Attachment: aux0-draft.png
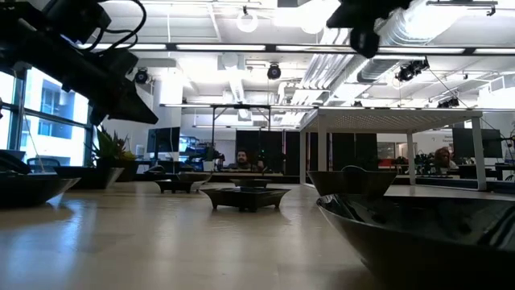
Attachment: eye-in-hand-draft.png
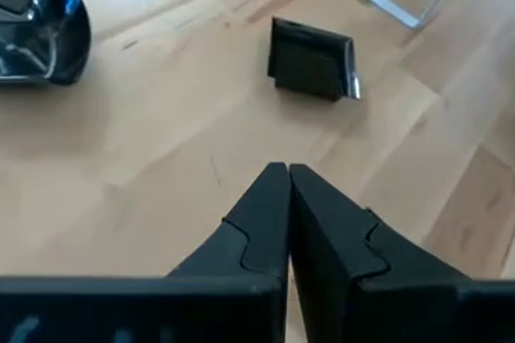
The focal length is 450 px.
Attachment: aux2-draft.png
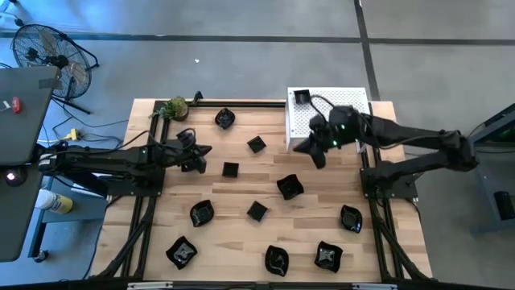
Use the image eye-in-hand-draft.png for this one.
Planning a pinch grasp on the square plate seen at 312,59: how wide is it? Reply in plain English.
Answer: Just about 61 millimetres.
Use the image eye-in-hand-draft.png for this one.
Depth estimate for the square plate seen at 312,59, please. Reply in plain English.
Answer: It's 319 millimetres away.
